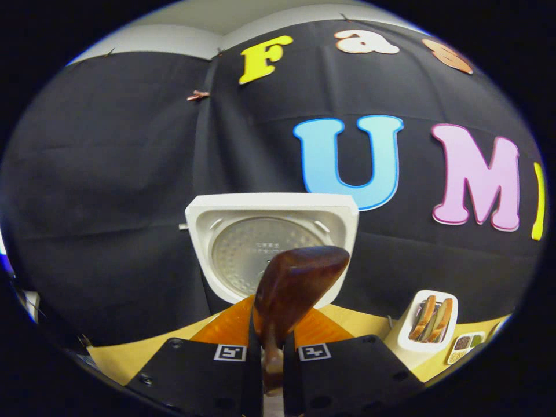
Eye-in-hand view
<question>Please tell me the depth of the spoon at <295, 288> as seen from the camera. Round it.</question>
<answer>Close to 7 cm.</answer>
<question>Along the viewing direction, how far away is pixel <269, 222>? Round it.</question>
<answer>Somewhere near 25 cm.</answer>
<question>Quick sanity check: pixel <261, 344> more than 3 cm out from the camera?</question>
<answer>yes</answer>
